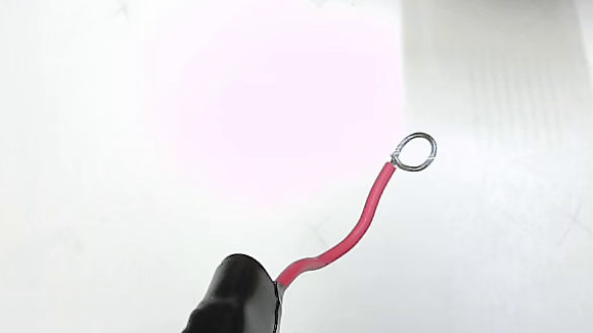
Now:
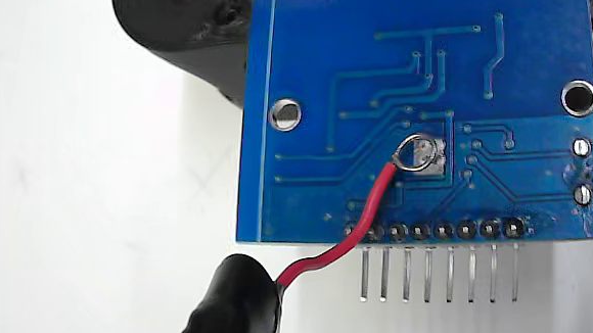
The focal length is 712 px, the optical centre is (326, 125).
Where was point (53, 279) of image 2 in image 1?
[165, 71]
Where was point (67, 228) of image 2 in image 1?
[187, 32]
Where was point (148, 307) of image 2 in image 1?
[273, 83]
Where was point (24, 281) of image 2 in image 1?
[126, 77]
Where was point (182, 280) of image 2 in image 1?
[309, 61]
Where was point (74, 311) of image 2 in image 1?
[187, 94]
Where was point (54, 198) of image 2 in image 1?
[173, 13]
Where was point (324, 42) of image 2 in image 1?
out of view
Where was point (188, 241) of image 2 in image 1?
[316, 35]
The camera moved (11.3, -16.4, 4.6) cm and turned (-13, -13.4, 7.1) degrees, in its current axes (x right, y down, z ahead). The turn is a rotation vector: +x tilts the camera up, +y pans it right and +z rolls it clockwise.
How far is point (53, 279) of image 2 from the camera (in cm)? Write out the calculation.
Match in image 1: (165, 71)
Lens distortion: too large to triangulate
Depth by eye ≈ 28.1 cm
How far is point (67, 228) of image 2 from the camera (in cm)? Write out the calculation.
Match in image 1: (187, 32)
Lens distortion: too large to triangulate
Depth by eye ≈ 28.5 cm
